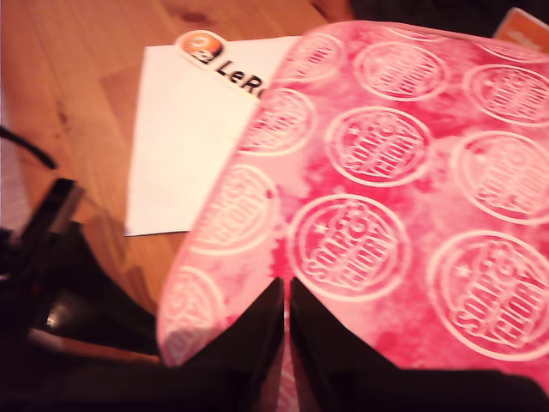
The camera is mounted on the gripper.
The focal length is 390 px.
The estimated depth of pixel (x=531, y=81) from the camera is 22.3 cm.
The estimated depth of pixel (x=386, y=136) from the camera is 21.1 cm.
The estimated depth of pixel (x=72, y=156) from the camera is 33.1 cm.
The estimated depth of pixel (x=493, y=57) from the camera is 23.5 cm.
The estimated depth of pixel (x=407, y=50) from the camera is 24.4 cm.
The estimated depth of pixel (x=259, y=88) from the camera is 36.6 cm.
